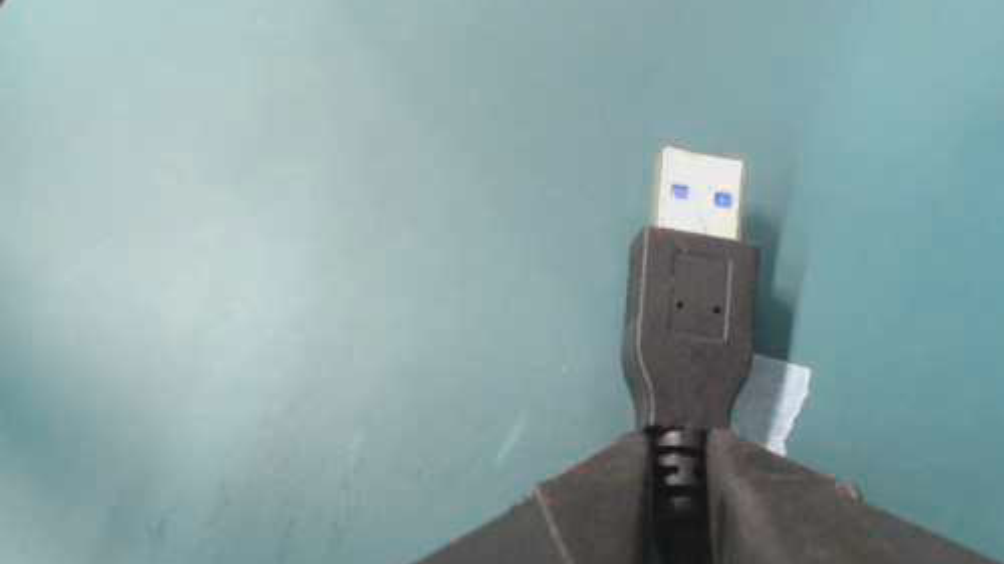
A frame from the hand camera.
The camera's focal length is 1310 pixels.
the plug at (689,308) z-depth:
15.9 cm
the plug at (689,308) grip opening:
1.5 cm
